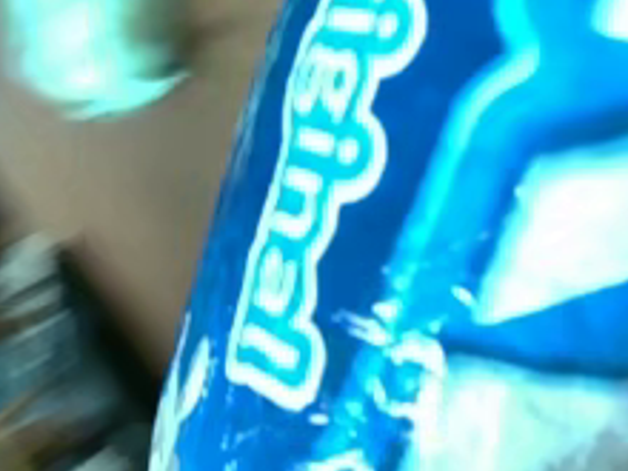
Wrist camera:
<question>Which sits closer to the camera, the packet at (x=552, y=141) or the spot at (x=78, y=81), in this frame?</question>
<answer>packet at (x=552, y=141)</answer>
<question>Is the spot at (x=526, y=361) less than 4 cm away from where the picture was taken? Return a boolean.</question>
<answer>False</answer>
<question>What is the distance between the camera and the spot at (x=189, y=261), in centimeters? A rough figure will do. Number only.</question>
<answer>34</answer>
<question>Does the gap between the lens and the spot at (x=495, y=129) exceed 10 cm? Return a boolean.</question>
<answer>False</answer>
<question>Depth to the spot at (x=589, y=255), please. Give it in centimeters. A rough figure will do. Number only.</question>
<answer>6</answer>
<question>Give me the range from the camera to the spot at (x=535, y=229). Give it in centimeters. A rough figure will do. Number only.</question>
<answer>6</answer>
